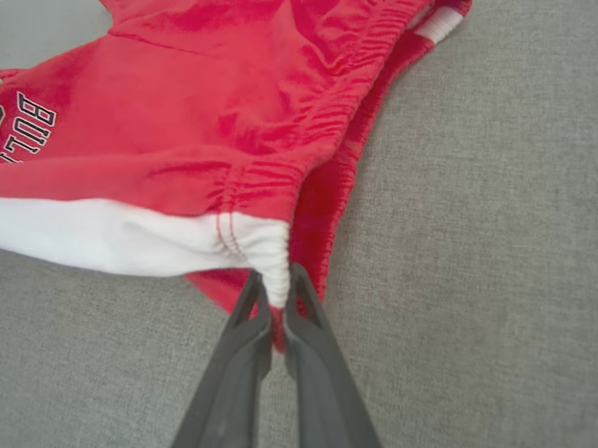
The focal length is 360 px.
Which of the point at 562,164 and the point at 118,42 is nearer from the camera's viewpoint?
the point at 562,164

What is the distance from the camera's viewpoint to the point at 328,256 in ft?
0.445

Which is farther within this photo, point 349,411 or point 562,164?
point 562,164

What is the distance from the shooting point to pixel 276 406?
127mm

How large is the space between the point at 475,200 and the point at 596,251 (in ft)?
0.138

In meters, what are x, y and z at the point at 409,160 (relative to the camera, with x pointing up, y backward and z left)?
(0.027, -0.151, -0.046)

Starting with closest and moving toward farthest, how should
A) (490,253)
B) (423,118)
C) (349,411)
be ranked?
1. (349,411)
2. (490,253)
3. (423,118)

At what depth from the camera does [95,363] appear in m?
0.153

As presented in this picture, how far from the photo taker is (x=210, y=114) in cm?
19.0

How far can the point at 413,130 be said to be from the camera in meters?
0.157

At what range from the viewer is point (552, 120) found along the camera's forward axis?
0.144 metres

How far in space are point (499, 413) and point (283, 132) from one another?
13.5 cm

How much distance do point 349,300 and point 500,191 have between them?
0.232 ft

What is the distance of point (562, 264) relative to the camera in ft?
0.397

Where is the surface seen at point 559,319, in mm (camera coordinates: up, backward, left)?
(-31, -115, -85)

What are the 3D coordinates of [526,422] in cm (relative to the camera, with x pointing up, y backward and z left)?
(-6.1, -10.8, -7.0)

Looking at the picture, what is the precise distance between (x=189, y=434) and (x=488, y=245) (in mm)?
117

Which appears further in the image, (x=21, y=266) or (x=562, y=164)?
(x=21, y=266)

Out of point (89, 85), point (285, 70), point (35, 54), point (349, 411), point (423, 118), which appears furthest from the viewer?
point (35, 54)

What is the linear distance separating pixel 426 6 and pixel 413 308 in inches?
5.71

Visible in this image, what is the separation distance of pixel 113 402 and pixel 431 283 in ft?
0.455

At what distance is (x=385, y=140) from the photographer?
0.517 feet

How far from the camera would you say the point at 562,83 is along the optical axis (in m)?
0.151
